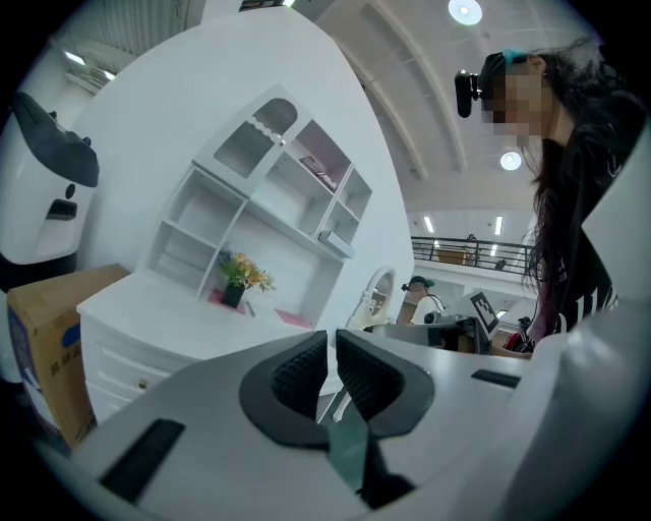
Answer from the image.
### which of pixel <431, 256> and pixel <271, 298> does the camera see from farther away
pixel <431, 256>

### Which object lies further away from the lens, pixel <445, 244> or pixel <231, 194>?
pixel <445, 244>

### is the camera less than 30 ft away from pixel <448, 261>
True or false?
true

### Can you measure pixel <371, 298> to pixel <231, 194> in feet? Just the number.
5.6

